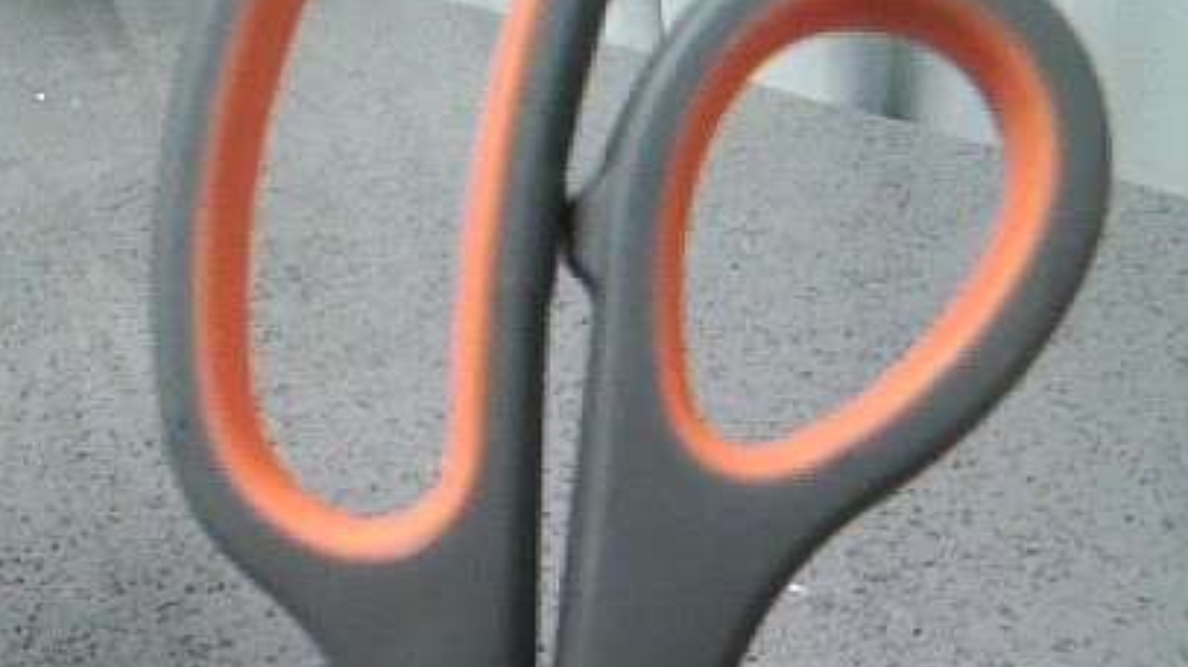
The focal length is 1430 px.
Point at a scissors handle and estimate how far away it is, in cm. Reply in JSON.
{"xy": [414, 598], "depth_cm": 10.2}
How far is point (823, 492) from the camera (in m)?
0.10
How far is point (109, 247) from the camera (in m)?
0.53
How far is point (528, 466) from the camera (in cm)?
10.1
